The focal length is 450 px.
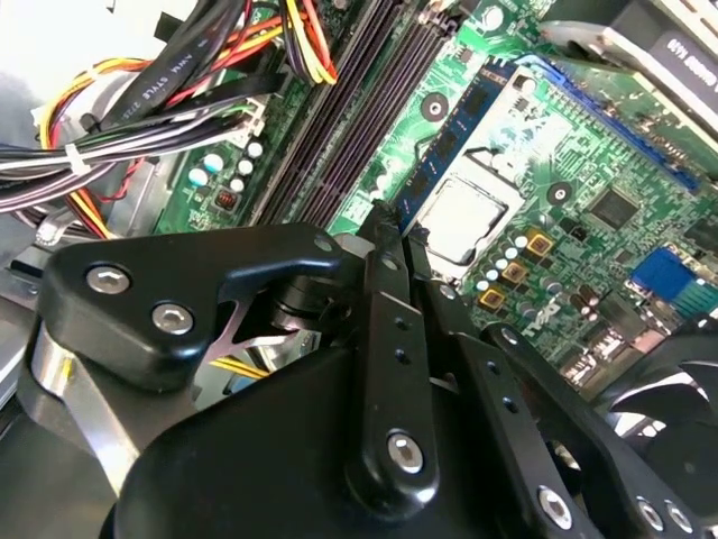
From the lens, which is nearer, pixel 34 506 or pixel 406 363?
pixel 406 363

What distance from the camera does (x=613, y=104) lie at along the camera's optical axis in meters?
0.16

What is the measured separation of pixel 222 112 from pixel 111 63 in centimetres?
5.0

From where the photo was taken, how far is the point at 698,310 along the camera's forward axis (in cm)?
20.9

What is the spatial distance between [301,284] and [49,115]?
0.453 feet

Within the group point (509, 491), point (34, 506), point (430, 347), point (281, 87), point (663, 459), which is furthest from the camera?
point (34, 506)

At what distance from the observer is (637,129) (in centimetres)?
16.8

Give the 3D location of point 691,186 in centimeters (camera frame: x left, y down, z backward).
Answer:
(-15.3, -3.7, -20.1)

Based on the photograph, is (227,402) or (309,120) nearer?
(227,402)

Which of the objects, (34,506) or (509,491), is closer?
(509,491)

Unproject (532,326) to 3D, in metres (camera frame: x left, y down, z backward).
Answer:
(-0.099, 0.033, -0.250)

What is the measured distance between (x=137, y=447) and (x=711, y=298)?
0.821 ft

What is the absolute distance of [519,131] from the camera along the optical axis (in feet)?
0.63

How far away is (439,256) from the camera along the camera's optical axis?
0.710ft

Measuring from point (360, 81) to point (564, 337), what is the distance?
184 millimetres

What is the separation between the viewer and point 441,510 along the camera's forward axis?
65 mm

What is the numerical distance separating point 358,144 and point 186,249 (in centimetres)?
11.8

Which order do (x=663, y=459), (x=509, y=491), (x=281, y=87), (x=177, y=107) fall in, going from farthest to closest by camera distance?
(x=663, y=459) > (x=281, y=87) > (x=177, y=107) > (x=509, y=491)

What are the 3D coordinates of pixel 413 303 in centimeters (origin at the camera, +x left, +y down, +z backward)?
(-1.6, 1.0, -12.3)

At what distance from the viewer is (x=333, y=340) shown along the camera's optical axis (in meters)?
0.11

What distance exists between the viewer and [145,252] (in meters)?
0.08

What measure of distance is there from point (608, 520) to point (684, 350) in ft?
0.47

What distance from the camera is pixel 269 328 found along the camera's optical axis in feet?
0.35
